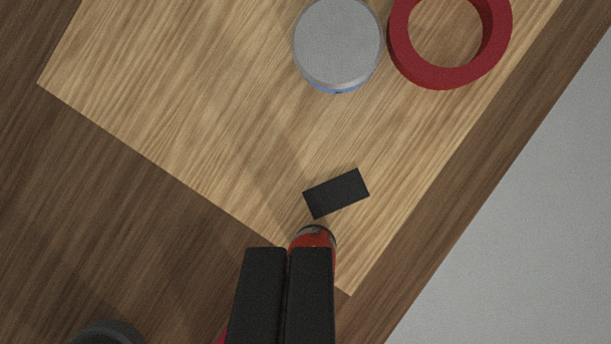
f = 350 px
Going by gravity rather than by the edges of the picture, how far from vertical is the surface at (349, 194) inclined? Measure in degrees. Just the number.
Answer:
90
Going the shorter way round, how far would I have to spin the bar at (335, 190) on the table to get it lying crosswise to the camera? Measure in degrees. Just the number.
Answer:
25
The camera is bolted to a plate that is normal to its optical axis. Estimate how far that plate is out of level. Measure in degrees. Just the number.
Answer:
8
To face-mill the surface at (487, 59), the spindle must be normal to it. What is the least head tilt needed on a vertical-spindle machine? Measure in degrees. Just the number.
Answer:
0
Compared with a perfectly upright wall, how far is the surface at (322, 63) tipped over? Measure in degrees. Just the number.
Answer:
90
